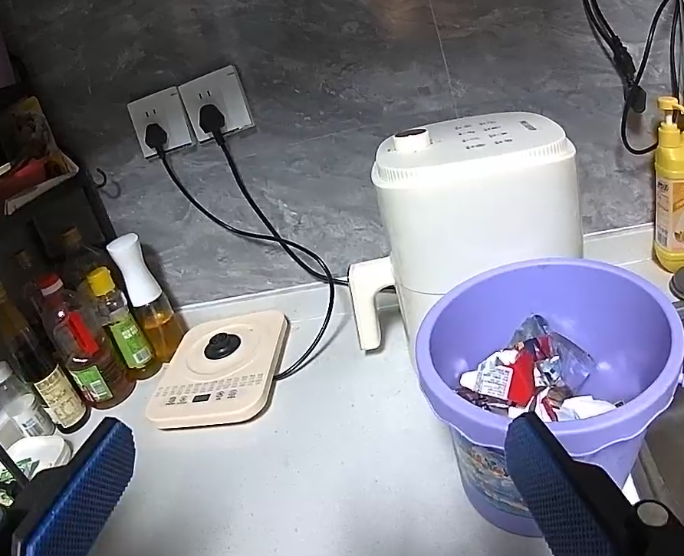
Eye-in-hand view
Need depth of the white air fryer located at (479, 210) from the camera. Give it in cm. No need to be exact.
approx. 39 cm

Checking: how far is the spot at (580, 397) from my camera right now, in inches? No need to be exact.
approx. 14 in

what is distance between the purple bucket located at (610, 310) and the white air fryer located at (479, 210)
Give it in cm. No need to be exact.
approx. 14 cm

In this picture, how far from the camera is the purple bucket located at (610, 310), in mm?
approx. 350 mm

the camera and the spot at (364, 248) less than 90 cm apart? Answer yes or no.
yes

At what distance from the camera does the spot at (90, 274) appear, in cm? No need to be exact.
approx. 62 cm

